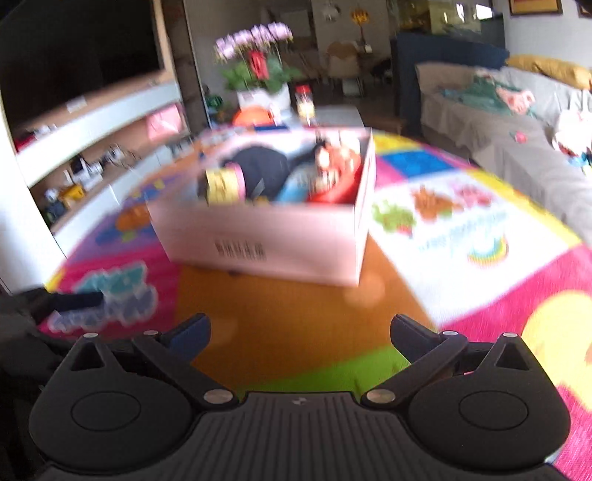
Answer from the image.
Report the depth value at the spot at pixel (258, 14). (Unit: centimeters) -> That's 377.9 centimeters.
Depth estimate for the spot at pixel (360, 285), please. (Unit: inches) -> It's 8.4 inches away.
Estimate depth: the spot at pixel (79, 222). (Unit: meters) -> The depth is 1.279 meters.
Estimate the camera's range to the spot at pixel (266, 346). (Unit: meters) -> 0.181 meters.
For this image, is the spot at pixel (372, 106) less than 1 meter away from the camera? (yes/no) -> No.
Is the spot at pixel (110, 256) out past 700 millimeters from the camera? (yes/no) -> No.
